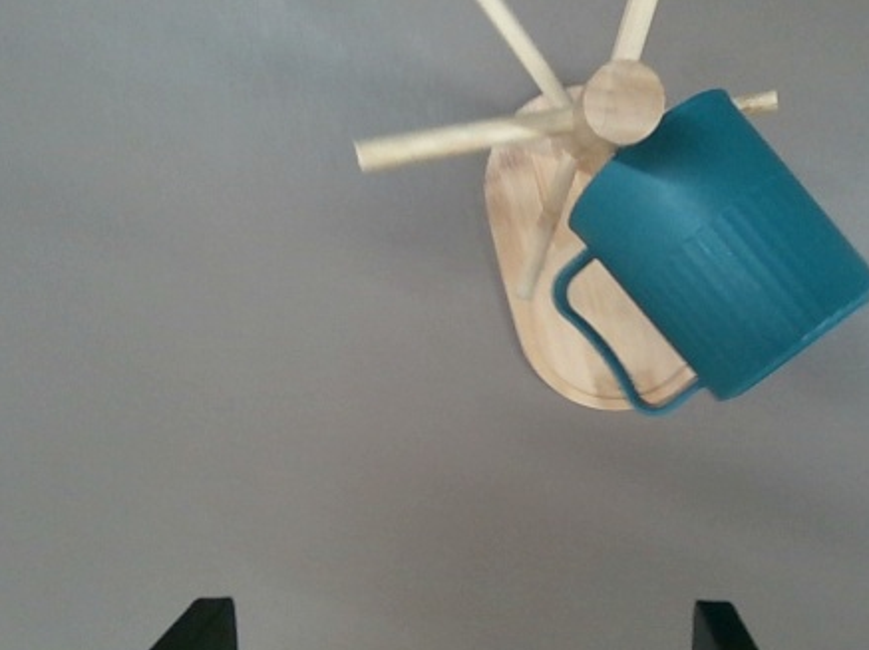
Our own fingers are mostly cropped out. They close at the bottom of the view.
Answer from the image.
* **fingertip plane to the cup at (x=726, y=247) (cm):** 11.4
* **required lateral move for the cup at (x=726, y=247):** right
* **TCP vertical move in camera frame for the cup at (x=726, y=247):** up
